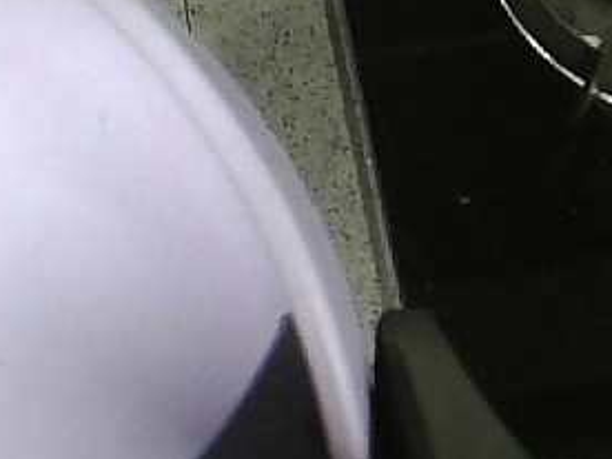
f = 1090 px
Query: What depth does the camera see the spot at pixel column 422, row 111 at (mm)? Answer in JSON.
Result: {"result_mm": 401}
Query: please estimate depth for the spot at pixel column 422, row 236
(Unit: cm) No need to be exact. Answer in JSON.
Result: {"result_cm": 38}
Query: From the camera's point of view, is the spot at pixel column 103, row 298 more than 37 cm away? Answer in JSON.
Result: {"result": false}
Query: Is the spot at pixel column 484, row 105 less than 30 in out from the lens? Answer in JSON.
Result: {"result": true}
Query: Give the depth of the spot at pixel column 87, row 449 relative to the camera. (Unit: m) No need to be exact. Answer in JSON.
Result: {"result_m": 0.16}
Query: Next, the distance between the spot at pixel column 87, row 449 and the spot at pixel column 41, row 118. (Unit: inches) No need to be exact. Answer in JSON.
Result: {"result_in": 2}
